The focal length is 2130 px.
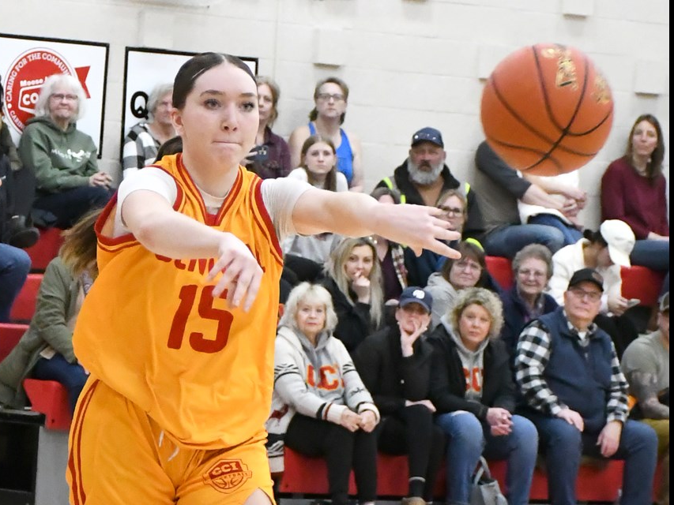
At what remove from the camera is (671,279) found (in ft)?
45.1

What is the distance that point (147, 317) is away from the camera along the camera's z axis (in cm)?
554

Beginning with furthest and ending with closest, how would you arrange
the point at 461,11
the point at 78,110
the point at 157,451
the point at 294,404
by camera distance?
the point at 461,11, the point at 78,110, the point at 294,404, the point at 157,451

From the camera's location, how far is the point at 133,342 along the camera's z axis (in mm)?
5581

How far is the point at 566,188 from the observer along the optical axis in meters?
15.9

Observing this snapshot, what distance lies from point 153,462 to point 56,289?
623 centimetres

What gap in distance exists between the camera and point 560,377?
12.7 metres

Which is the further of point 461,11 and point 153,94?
point 461,11

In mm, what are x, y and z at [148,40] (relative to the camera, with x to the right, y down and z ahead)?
(-1350, -1523, 15293)

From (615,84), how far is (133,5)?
446 centimetres

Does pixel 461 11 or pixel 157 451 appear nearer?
pixel 157 451

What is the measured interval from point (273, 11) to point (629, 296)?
3.41 metres

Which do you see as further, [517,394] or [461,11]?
[461,11]

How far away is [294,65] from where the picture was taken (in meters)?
16.1

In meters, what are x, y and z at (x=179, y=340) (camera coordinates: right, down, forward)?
(-0.41, 0.23, 5.53)

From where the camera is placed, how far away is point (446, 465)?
11.8m

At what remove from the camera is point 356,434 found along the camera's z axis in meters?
11.3

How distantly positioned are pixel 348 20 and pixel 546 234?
8.55ft

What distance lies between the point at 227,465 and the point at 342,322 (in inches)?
268

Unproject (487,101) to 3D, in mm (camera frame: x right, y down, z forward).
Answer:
(648, -653, 9197)

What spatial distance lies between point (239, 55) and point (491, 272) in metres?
2.82

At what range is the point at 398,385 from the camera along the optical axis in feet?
38.8

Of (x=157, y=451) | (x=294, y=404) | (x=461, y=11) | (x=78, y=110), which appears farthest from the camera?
(x=461, y=11)
